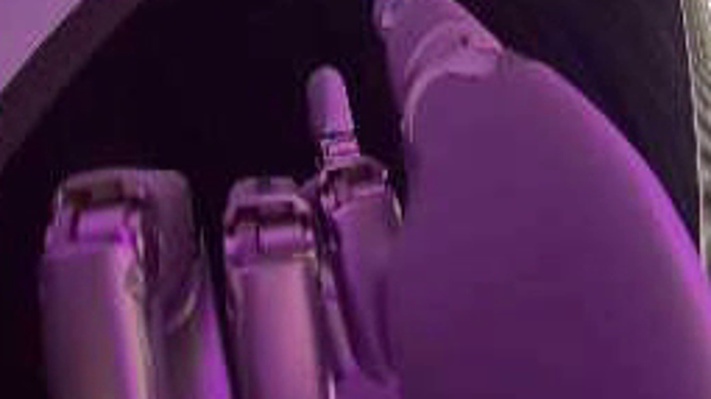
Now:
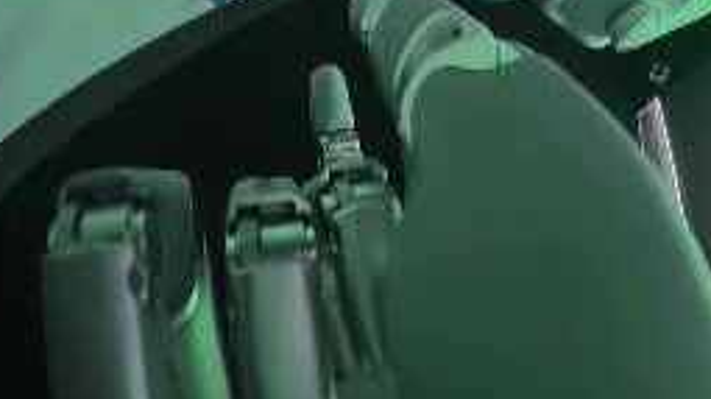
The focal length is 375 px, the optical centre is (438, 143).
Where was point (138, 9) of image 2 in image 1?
out of view
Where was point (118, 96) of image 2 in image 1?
out of view
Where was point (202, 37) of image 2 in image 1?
out of view
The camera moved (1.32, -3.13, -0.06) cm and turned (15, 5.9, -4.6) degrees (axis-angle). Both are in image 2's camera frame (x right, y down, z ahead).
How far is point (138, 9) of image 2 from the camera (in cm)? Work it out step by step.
Same point in image 1: out of view, so can't triangulate
Depth: about 19.0 cm
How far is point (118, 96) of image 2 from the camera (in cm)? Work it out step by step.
Same point in image 1: out of view, so can't triangulate
Depth: about 23.3 cm
